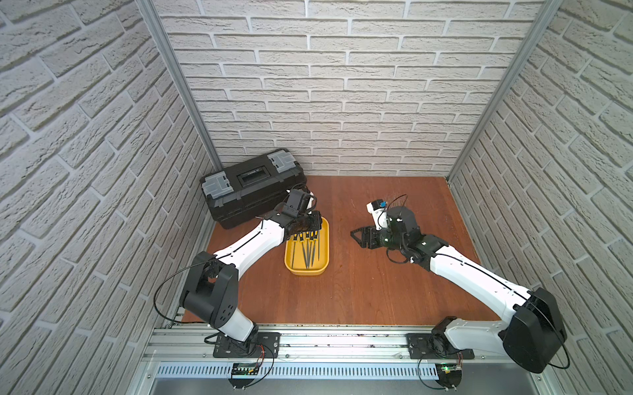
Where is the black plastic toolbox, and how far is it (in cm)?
(233, 194), 93.3 cm
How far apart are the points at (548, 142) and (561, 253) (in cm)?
32.9
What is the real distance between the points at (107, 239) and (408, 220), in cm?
76.5
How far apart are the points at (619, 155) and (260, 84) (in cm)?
104.2
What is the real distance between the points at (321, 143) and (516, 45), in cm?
77.5
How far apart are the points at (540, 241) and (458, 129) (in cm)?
54.9
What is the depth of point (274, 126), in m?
1.051
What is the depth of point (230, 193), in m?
0.931
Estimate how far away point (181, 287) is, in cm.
92.2
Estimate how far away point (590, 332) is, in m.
0.610
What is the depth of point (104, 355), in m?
0.604
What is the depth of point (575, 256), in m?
0.641
